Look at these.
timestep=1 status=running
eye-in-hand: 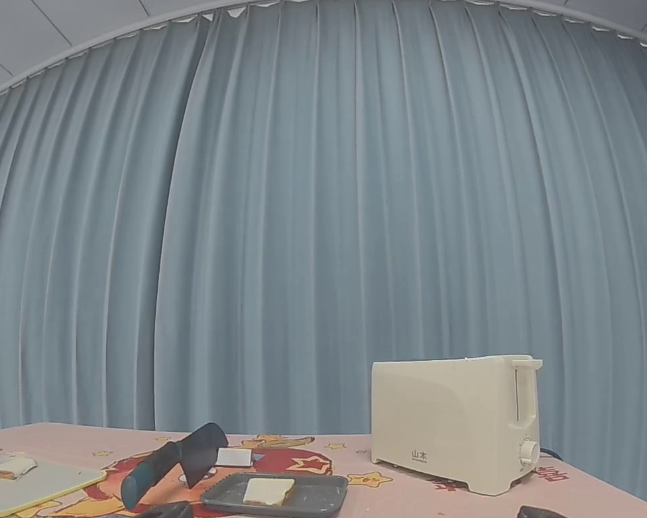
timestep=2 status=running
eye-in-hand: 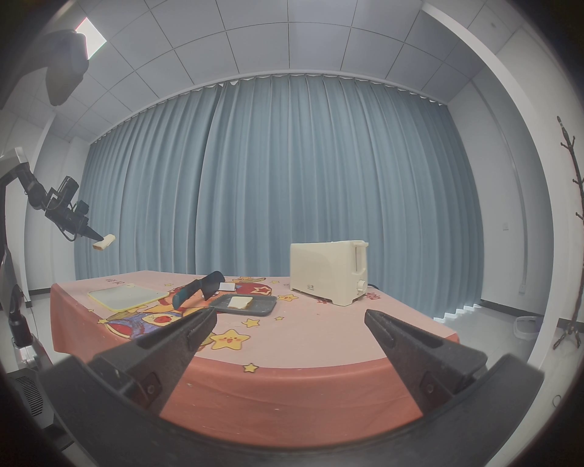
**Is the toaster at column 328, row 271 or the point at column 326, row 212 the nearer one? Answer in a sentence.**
I'd say the toaster at column 328, row 271.

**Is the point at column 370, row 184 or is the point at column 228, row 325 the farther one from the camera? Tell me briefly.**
the point at column 370, row 184

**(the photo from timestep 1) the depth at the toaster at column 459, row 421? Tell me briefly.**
Depth: 0.35 m.

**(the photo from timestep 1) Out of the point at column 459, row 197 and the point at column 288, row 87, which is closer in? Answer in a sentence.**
The point at column 459, row 197 is closest.

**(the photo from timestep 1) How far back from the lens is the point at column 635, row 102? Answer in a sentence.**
It's 1.41 m away.

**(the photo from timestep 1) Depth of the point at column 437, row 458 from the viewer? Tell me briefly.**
About 0.36 m from the camera.

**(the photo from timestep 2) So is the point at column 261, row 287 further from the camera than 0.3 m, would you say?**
yes

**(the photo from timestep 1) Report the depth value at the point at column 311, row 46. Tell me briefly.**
Approximately 1.68 m.

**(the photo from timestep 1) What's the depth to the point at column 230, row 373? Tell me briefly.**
Around 1.26 m.

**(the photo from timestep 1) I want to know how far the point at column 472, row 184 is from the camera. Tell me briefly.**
About 1.36 m from the camera.

